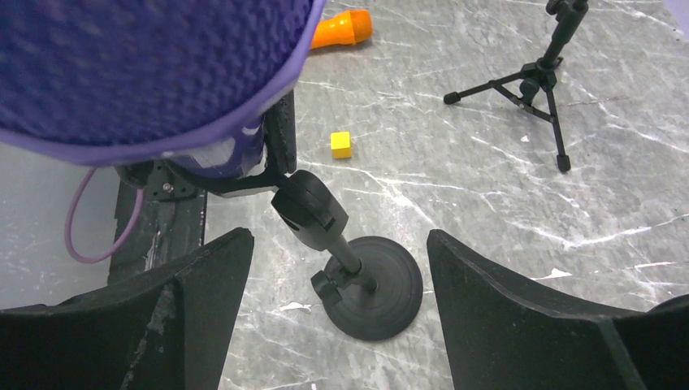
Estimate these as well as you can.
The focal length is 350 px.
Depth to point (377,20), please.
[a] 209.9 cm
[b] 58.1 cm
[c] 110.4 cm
[b]
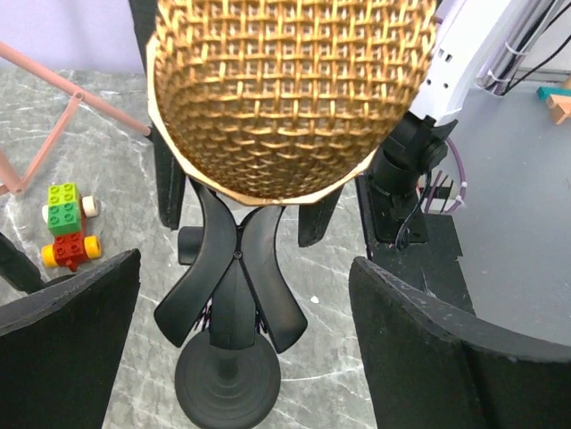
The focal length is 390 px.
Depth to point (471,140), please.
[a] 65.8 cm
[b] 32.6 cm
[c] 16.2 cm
[a]
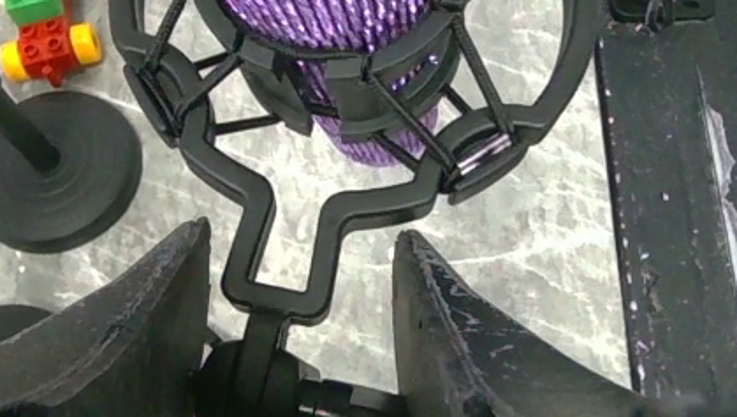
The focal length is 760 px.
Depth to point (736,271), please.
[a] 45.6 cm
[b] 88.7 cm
[a]
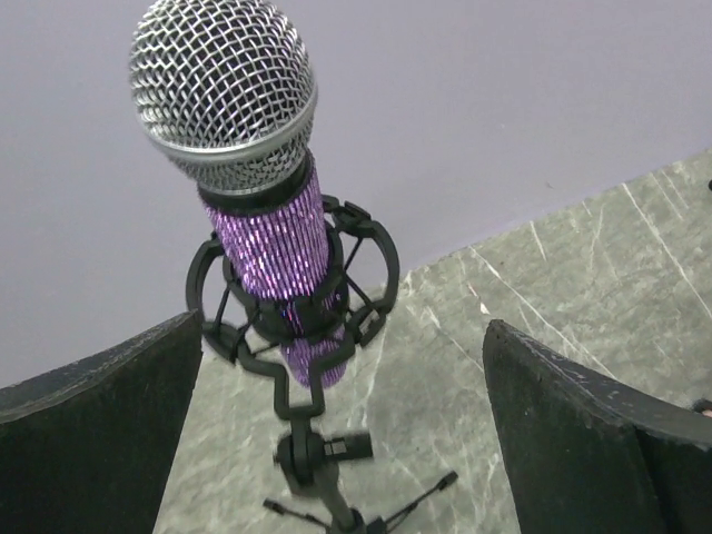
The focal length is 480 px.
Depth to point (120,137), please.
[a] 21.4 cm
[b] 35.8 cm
[b]
